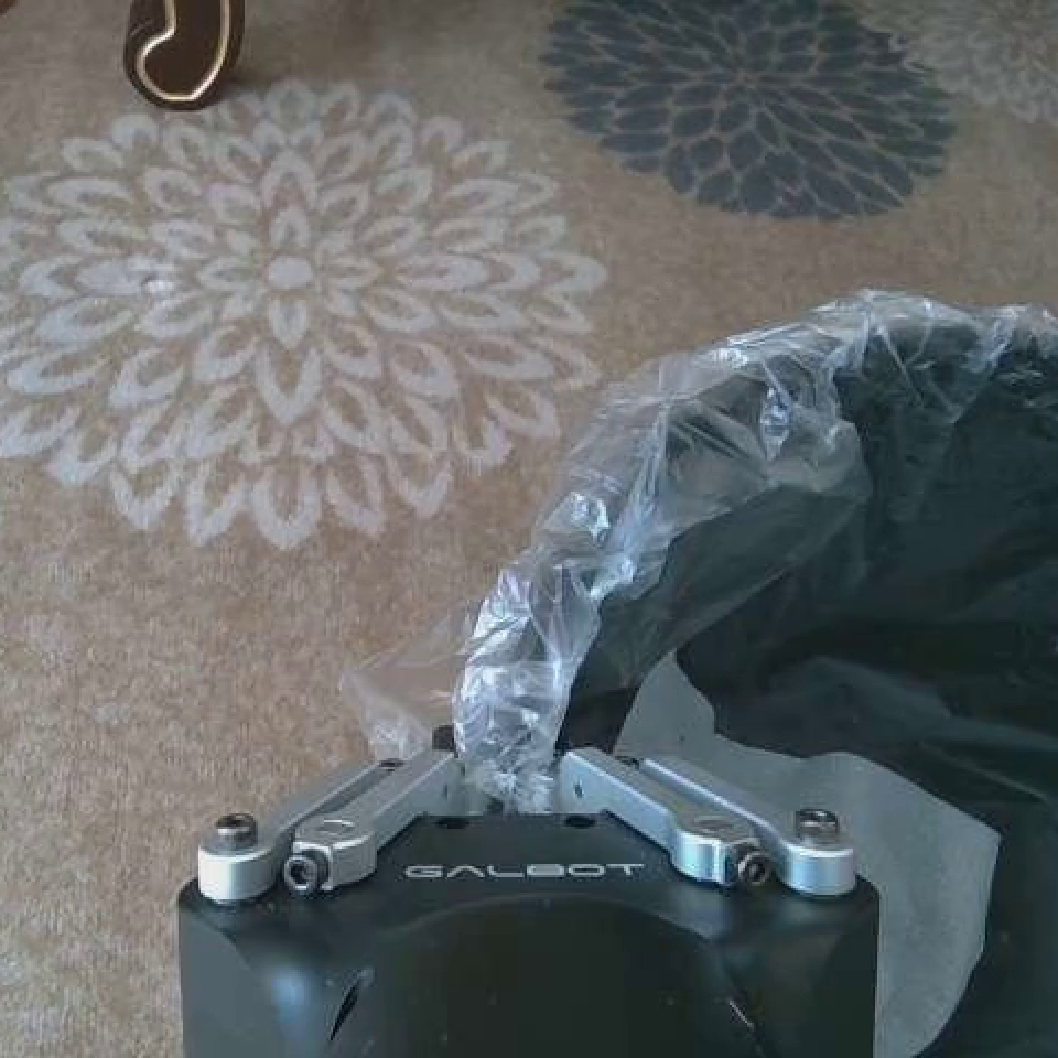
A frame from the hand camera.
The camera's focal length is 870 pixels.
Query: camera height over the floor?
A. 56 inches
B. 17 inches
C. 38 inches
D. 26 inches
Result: B.
